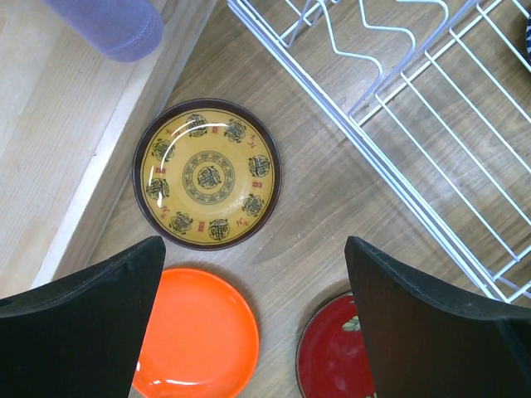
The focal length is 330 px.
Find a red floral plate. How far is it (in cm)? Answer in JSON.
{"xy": [333, 361], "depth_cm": 32.9}
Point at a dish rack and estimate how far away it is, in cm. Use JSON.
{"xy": [460, 133], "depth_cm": 31.9}
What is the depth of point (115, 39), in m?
0.196
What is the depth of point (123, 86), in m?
0.340
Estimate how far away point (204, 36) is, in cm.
33.5
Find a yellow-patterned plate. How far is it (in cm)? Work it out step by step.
Location: (207, 176)
Opposite edges: (207, 99), (207, 249)
Span in the image = 249 - 99 = 150 px
Real span: about 15.0 cm
Depth = focal length * real span / span in the image = 330 * 15.0 / 150 = 33.0 cm
